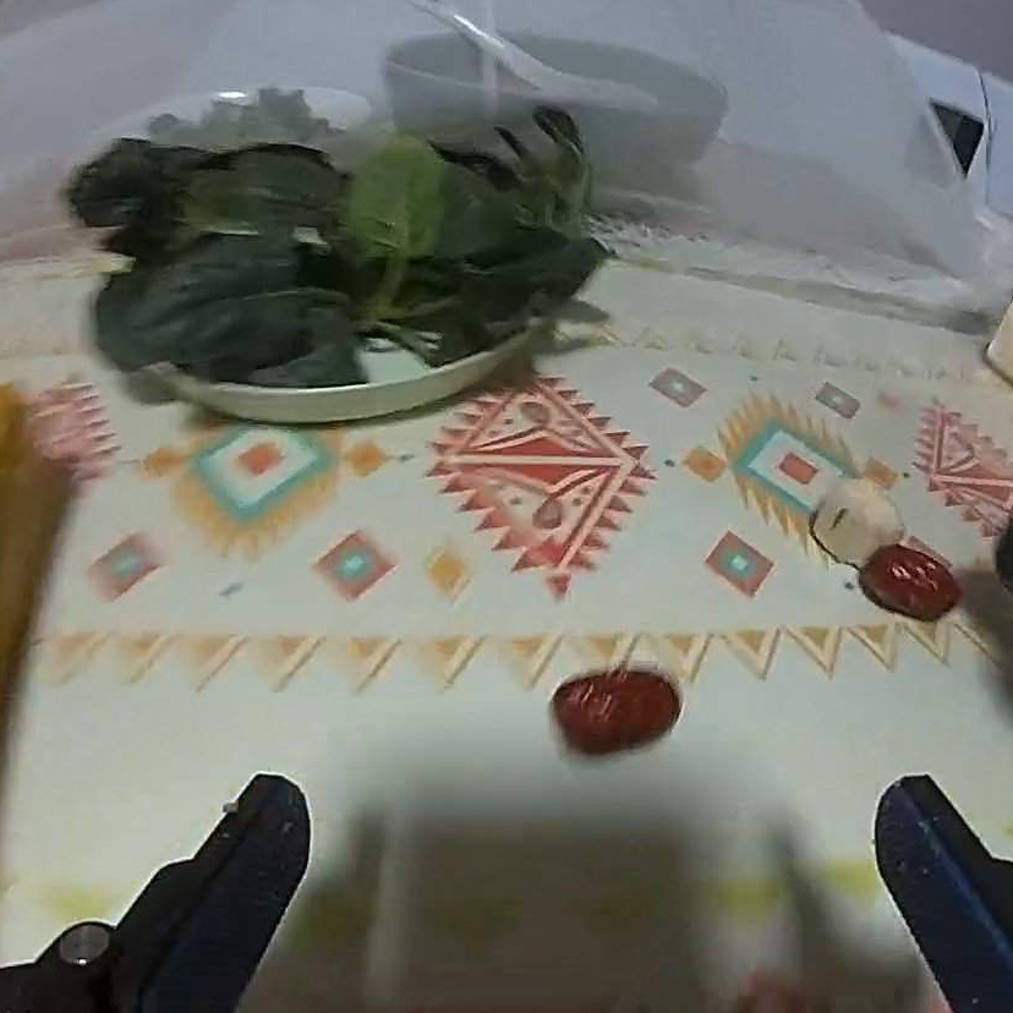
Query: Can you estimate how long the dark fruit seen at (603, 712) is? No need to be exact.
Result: 1 in
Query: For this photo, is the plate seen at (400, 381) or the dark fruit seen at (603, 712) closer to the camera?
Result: the dark fruit
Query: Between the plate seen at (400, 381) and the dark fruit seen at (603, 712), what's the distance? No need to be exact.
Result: 5 in
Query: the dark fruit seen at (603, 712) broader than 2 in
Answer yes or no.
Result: no
